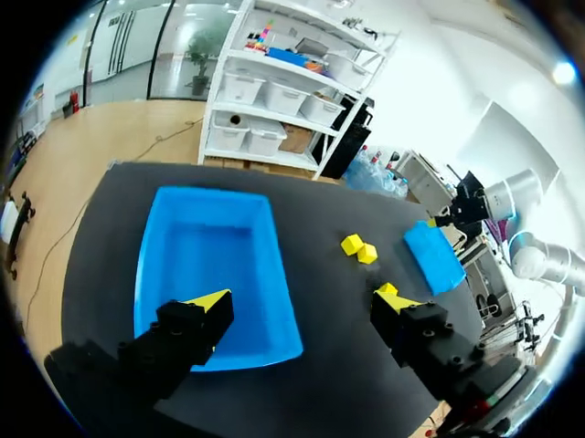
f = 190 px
What's the spatial distance between the yellow cubes @ (353, 245) and pixel (396, 203) in cm?

42.3

From the camera's viewpoint, is pixel (284, 374) closer in than the yellow cubes @ (353, 245)? Yes or no?

Yes

What depth would a depth sensor at the camera report for pixel (443, 189) in cm?

207.9

In three-dimensional space, how far apart are pixel (443, 189) and pixel (284, 374) in cm?

280.1

nearer the camera? pixel (342, 313) or pixel (258, 132)

pixel (342, 313)

Which is more close to camera, pixel (285, 300) or pixel (410, 213)?

pixel (285, 300)

What's the as-the-crow-flies distance from pixel (258, 132) to pixel (410, 213) in cm?

118.8

